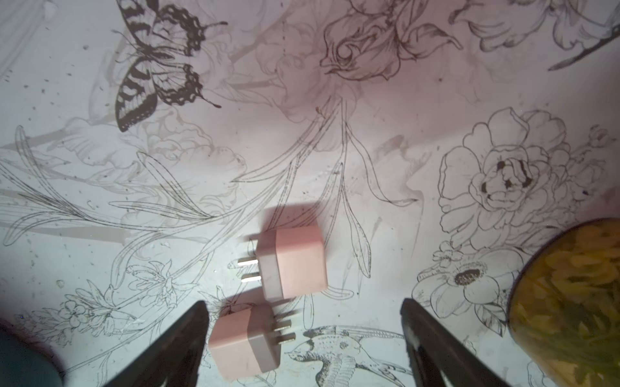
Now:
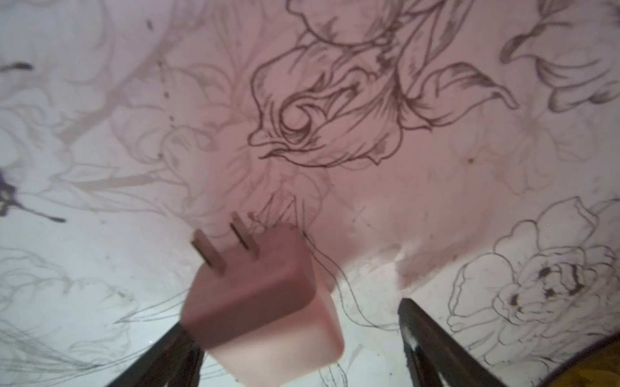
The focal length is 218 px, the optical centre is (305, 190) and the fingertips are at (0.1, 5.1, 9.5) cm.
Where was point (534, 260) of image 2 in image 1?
[491, 154]
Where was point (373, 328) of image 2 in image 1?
[388, 203]
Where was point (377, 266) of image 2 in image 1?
[389, 151]
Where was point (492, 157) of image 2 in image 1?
[453, 78]
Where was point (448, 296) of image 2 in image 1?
[437, 180]
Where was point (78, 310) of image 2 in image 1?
[212, 169]
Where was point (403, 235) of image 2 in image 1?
[404, 129]
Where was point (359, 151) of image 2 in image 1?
[377, 71]
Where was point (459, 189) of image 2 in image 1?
[435, 98]
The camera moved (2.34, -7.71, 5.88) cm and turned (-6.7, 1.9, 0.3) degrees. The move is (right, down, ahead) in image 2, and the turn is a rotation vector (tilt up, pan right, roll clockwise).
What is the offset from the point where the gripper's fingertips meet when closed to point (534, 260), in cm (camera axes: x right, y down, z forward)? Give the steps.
Match in image 1: (491, 154)
Lens distortion: small
Corrected for the turn = (491, 154) rotated by (6.7, -1.9, -0.3) degrees = (483, 128)
Parallax in y = 128 - 260 = -132 px
Pixels from centre = 128 - 190 = -62 px
Depth = (focal length * move down - pixels from centre * move ahead) / parallax = (218 * (-7.71) - (-62) * 5.88) / (-132) = (-1680.78 - (-364.56)) / (-132) = -1316.22 / (-132) = 10.0 cm
Right of the camera: about 10.6 cm
Down from the camera: about 3.0 cm
From the fingertips = (right, down, depth) - fingertips = (10.6, 3.0, 10.0) - (0.1, 5.1, 9.5) = (10.5, -2.1, 0.5) cm
Would the fingertips close on that exact spot? no
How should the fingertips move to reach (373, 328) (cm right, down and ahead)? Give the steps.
Match in image 1: (388, 203)
Lens distortion: small
Corrected for the turn = (388, 203) rotated by (6.7, -1.9, -0.3) degrees = (380, 177)
Parallax in y = 177 - 328 = -151 px
Pixels from centre = 177 - 190 = -13 px
Depth = (focal length * move down - pixels from centre * move ahead) / parallax = (218 * (-7.71) - (-13) * 5.88) / (-151) = (-1680.78 - (-76.44)) / (-151) = -1604.34 / (-151) = 10.6 cm
Right of the camera: about 3.3 cm
Down from the camera: about 6.3 cm
From the fingertips = (right, down, depth) - fingertips = (3.3, 6.3, 10.6) - (0.1, 5.1, 9.5) = (3.2, 1.2, 1.1) cm
Would the fingertips close on that exact spot? maybe
